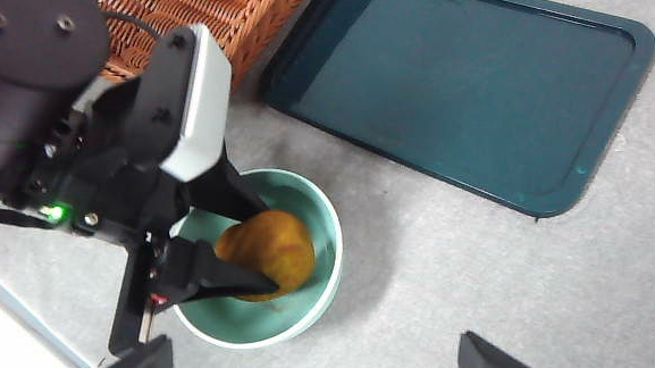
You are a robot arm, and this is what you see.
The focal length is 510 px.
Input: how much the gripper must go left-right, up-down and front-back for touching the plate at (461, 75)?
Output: That's 111 mm to the right, 38 mm up and 303 mm forward.
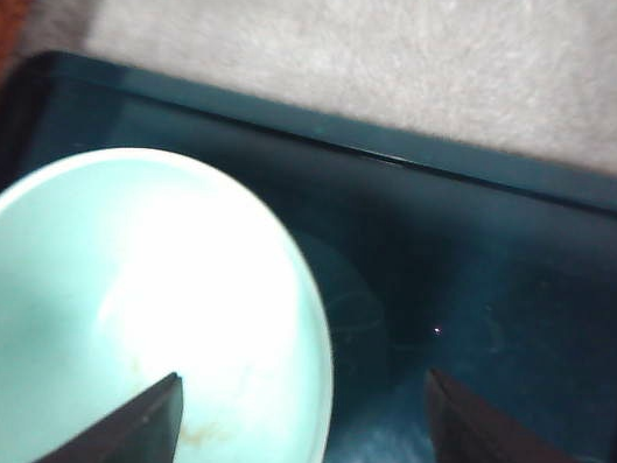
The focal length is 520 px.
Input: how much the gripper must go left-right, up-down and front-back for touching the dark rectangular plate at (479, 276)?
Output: That's 56 mm to the right, 6 mm up and 52 mm forward.
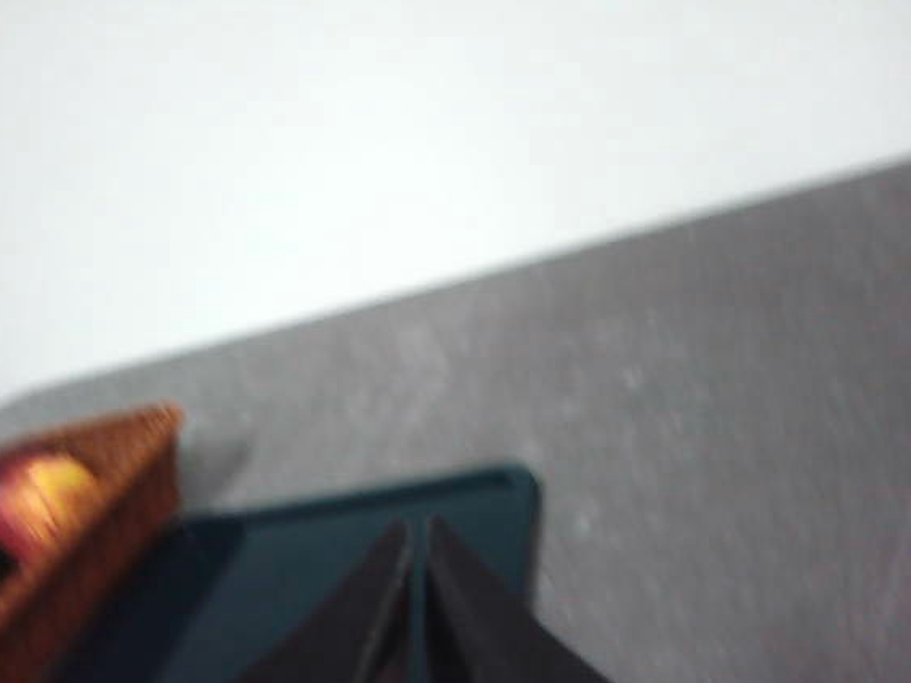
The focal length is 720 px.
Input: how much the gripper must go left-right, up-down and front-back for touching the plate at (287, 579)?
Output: That's 71 mm to the left, 187 mm down and 233 mm forward.
